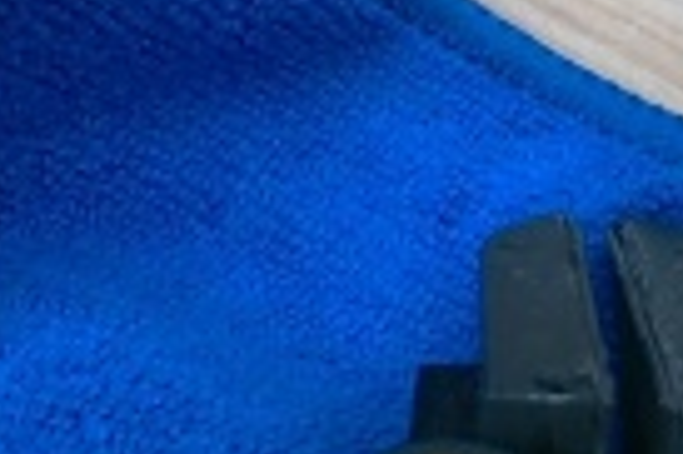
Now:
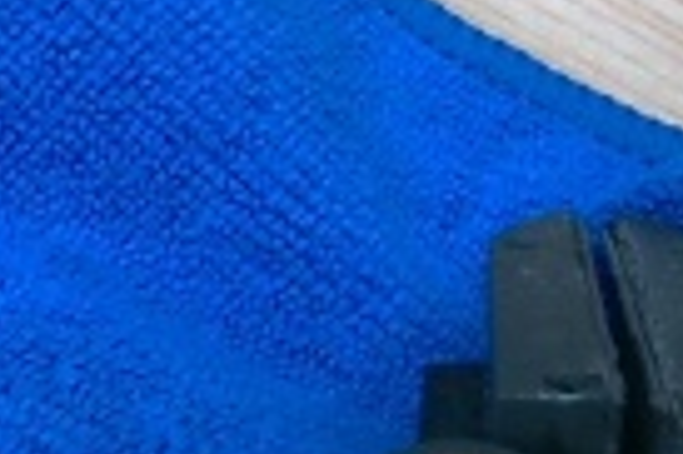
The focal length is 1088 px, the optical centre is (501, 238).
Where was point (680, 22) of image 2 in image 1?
out of view
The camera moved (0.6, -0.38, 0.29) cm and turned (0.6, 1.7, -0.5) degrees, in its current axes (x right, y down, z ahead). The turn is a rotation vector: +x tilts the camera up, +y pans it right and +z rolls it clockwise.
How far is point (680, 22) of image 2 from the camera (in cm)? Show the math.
In image 1: out of view, so can't triangulate
Depth ≈ 13.6 cm
